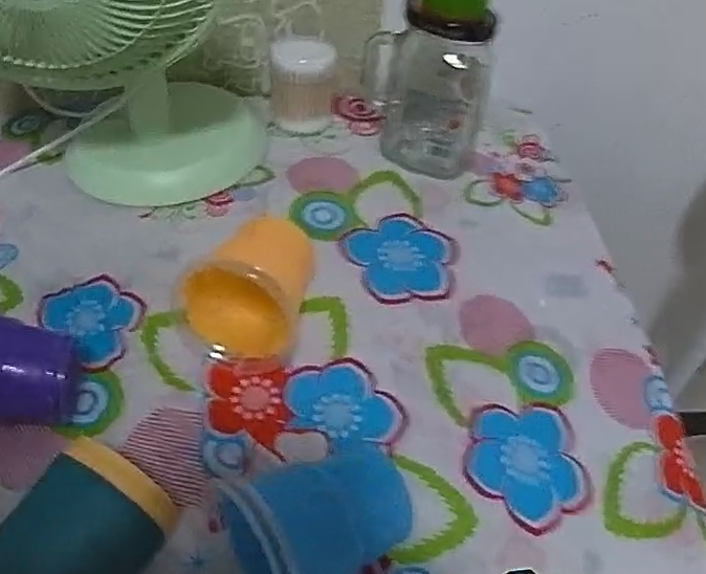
**Locate a blue cup with one point.**
(311, 523)

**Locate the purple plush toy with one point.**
Purple plush toy not visible

**Give the pixel coordinates of a purple cup.**
(7, 376)

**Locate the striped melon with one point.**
Striped melon not visible

